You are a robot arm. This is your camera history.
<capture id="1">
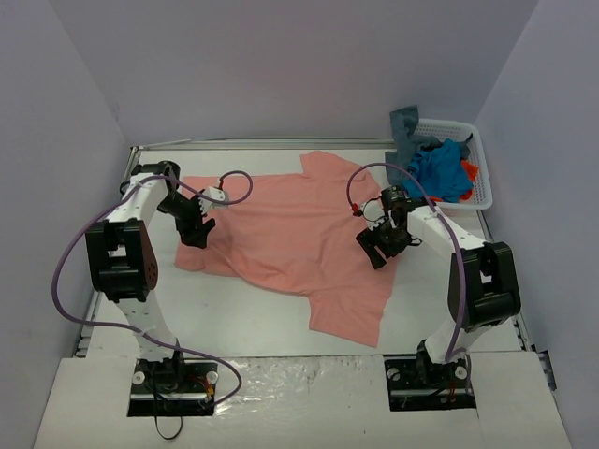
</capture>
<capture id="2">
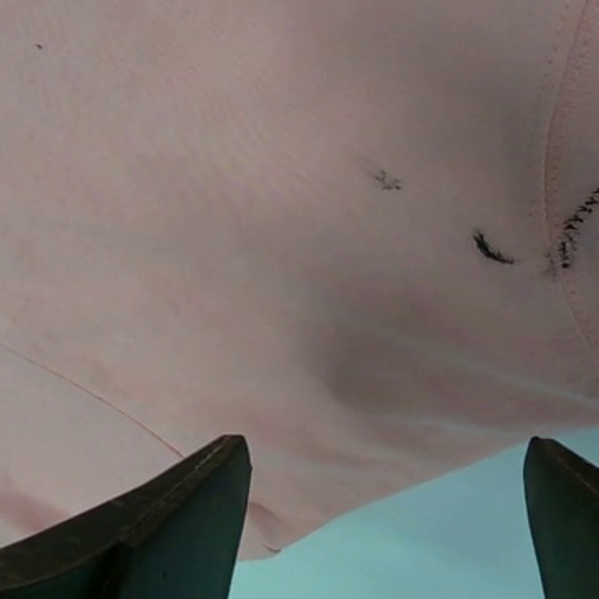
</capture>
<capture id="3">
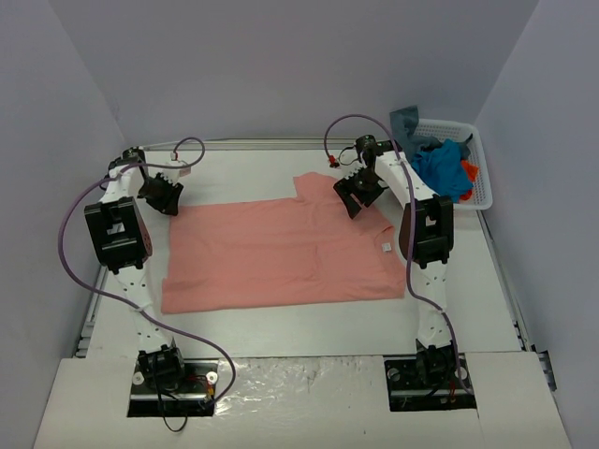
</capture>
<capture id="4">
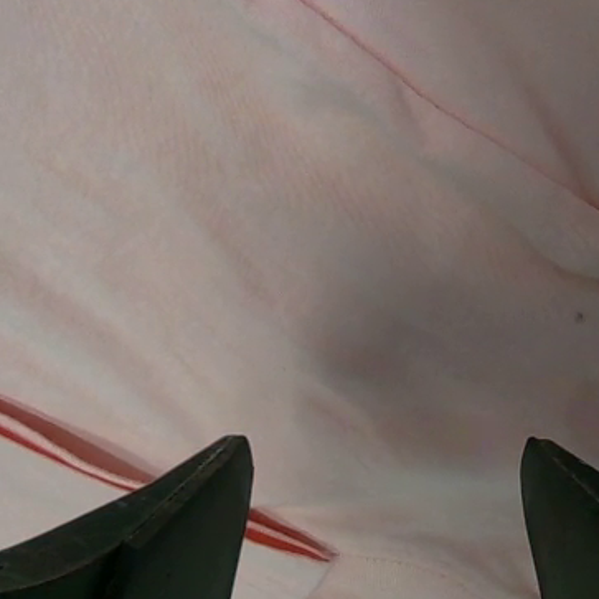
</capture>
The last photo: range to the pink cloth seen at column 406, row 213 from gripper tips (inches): 2
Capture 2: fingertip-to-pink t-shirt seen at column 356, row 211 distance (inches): 2
